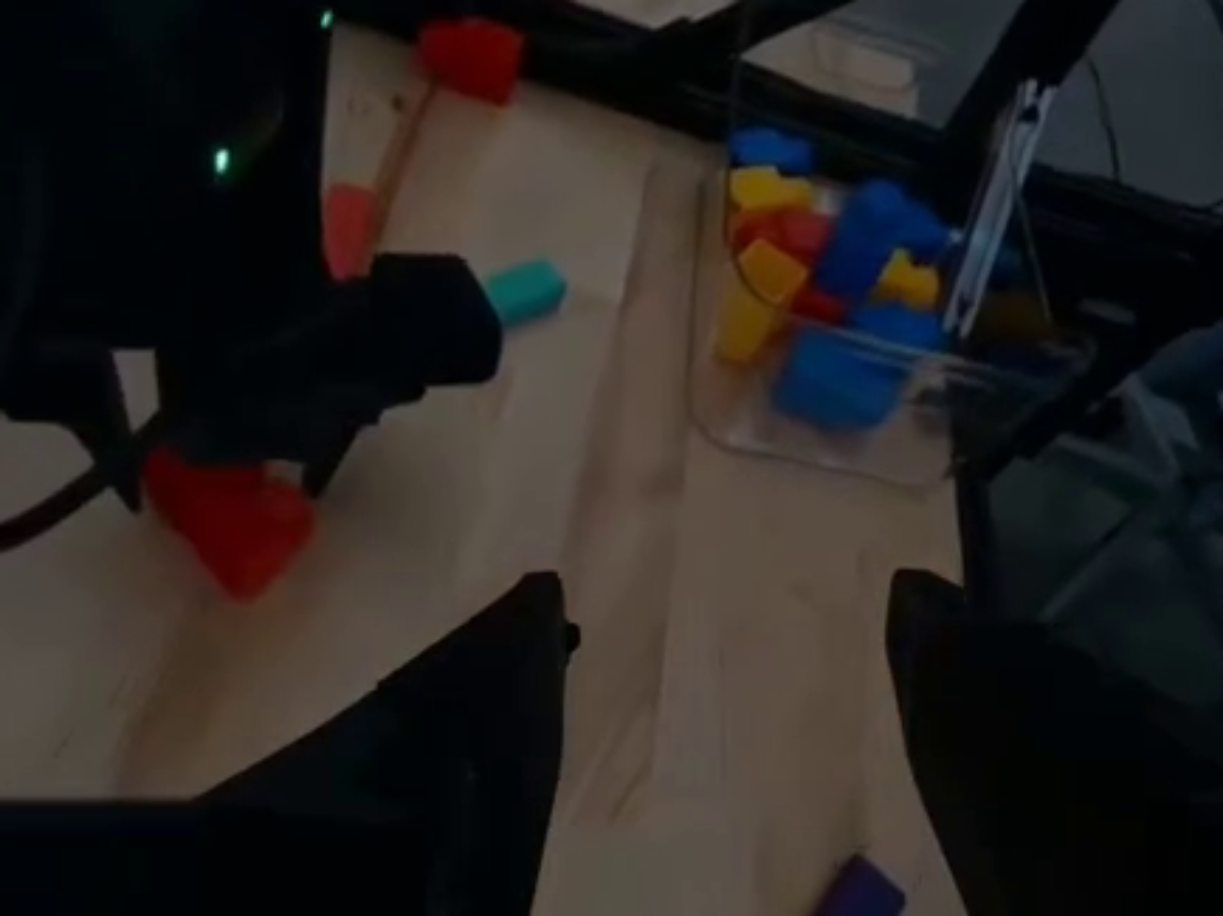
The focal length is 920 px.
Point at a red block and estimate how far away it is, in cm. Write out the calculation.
Pixel: (469, 49)
Opposite edges: (421, 39), (520, 72)
Apparent size = sqrt((520 - 421)**2 + (72 - 39)**2) = 104 px
Real size ~ 6.1 cm
Distance = focal length * real size / apparent size = 920 * 6.1 / 104 = 54.0 cm
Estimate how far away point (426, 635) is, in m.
0.365
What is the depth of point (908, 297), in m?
0.497
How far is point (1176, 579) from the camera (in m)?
1.599
